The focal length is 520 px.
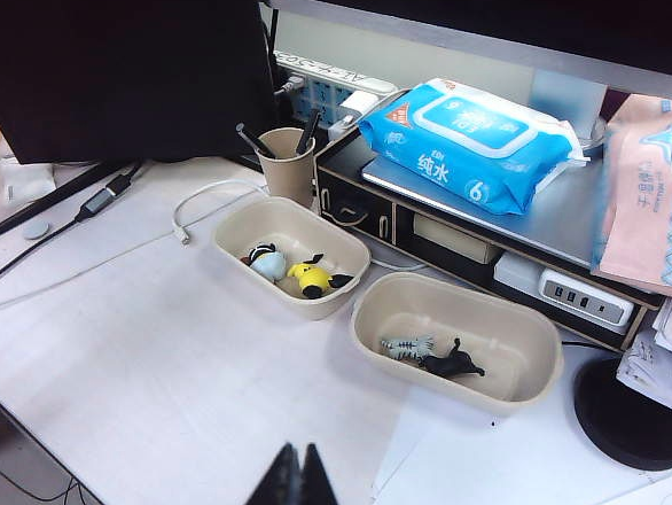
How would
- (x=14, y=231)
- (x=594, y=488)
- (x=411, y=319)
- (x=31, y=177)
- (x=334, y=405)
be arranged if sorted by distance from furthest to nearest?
1. (x=31, y=177)
2. (x=14, y=231)
3. (x=411, y=319)
4. (x=334, y=405)
5. (x=594, y=488)

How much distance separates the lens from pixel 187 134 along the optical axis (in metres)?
0.691

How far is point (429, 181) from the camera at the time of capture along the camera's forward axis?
526 millimetres

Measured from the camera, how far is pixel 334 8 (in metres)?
0.517

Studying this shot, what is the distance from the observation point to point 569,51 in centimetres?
40.2

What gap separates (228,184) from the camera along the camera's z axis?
29.55 inches

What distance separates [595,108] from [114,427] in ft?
1.811

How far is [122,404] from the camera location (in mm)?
501

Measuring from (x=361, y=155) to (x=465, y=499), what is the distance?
357mm

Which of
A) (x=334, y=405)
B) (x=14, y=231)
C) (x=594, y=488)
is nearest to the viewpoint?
(x=594, y=488)

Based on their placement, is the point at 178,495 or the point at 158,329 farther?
the point at 158,329

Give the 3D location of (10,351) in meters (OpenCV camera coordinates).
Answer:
(-0.336, 0.103, 0.554)

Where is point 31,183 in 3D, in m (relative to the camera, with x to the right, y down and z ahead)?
(-0.435, -0.099, 0.763)

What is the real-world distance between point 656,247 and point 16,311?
0.635 m

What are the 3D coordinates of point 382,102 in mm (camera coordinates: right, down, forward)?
(65, -210, 727)

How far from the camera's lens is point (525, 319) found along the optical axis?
1.616 feet

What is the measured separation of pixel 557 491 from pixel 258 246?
0.389 metres

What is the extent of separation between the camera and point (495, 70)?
24.82 inches

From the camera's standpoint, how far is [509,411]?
0.435 meters

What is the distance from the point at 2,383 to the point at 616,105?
0.678 meters

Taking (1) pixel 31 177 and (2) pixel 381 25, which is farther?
(1) pixel 31 177

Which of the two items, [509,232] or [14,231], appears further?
[14,231]

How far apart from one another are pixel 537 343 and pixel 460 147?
19.9cm
